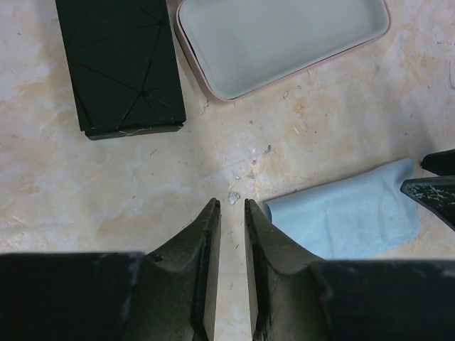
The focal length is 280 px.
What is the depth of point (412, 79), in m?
0.24
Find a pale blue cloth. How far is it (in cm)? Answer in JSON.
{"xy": [357, 217], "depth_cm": 21.9}
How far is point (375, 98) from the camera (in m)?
0.23
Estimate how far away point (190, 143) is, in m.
0.18
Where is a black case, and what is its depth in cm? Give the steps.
Pixel: (119, 45)
Edges: (70, 73), (174, 55)
Apparent size = √((174 − 70)² + (73 − 55)²) = 106 px
True size ≈ 5.1 cm
Depth = focal length × true size ÷ apparent size = 280 × 5.1 ÷ 106 = 13.5 cm
